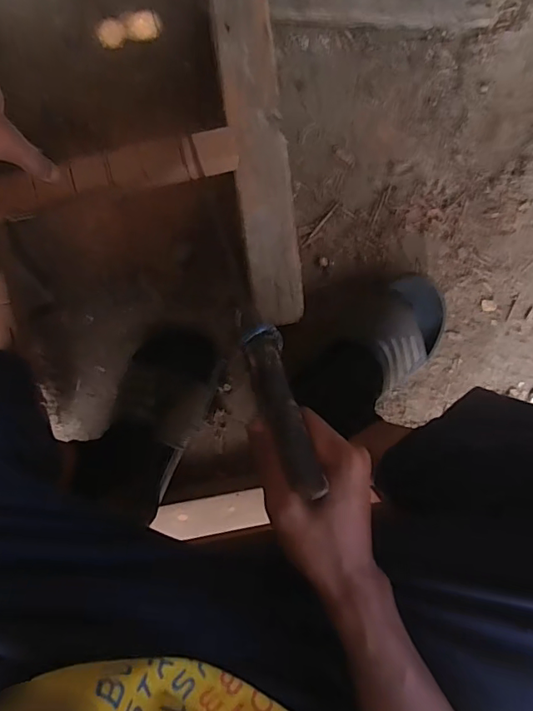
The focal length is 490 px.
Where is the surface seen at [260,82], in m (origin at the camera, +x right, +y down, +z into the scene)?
(-0.007, -0.271, 0.469)

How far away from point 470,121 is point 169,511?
0.605 metres

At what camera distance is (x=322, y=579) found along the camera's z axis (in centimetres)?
29.6

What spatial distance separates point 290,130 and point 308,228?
0.118m

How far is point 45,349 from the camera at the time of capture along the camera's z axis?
1.891 feet

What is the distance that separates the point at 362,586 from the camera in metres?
0.303

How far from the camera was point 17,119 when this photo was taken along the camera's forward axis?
21.05 inches

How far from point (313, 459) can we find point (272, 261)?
0.812ft

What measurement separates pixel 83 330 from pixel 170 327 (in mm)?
114

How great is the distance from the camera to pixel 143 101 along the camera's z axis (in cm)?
57.4

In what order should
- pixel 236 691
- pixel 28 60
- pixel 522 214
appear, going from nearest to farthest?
pixel 236 691
pixel 28 60
pixel 522 214

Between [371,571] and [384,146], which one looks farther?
[384,146]

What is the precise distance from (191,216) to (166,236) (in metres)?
0.040

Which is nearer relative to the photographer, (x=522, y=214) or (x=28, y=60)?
(x=28, y=60)

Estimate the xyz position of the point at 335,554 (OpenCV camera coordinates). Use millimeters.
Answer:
(40, 118, 297)

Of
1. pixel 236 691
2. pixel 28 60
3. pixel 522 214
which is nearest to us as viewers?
pixel 236 691

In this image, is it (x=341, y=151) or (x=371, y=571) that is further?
(x=341, y=151)

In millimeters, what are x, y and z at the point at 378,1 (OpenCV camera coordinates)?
(128, -409, 548)

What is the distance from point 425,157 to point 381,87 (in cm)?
10.1

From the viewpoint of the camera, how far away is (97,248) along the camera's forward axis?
56.5cm

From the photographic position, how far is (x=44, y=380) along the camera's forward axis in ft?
1.904

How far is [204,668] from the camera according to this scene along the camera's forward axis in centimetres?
28.4

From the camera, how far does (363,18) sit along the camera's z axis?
553mm
